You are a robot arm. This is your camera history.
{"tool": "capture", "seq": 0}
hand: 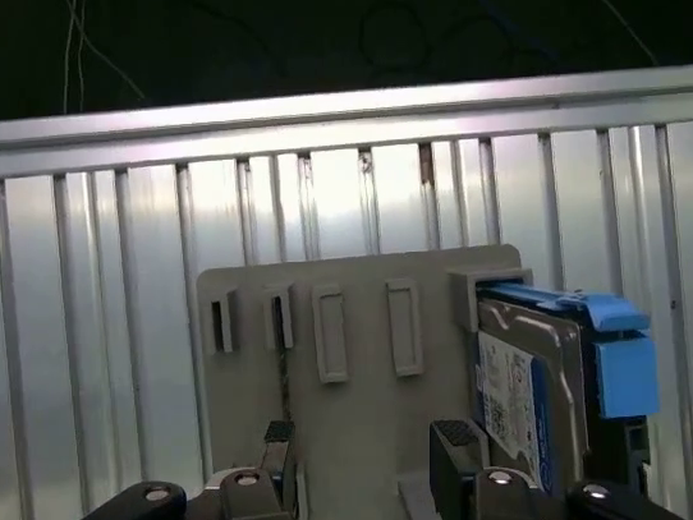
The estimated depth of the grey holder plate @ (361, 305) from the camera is 32.3 cm.
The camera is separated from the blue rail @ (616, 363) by 17.7 cm.
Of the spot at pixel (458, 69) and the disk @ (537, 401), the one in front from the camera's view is the disk @ (537, 401).
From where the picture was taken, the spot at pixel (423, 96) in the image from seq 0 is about 33.1 cm away.
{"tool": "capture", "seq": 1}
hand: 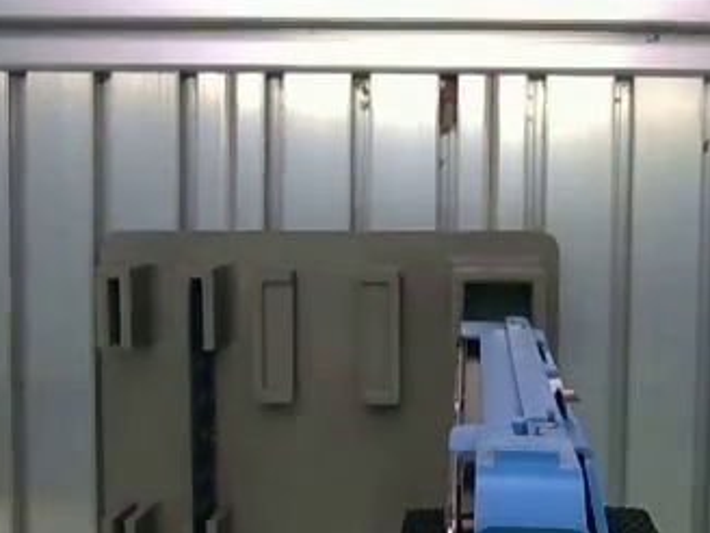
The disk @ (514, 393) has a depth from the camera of 18.4 cm.
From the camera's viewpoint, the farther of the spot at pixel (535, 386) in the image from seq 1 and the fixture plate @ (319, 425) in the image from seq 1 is the fixture plate @ (319, 425) in the image from seq 1.
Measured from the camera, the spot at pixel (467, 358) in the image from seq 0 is 32.6 cm away.
